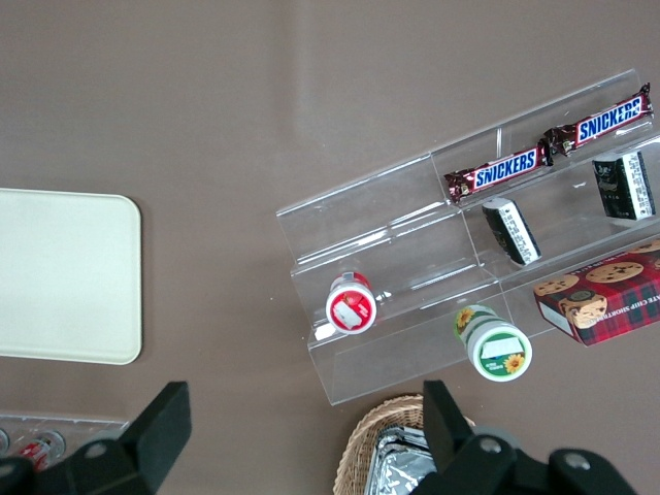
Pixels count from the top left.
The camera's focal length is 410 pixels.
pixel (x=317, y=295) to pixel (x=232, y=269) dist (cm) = 12.9
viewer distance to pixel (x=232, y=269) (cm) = 59.4
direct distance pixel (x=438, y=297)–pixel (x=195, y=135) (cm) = 40.9
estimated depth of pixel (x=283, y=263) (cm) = 59.0
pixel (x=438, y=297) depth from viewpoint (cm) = 57.5
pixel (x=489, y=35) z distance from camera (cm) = 53.7
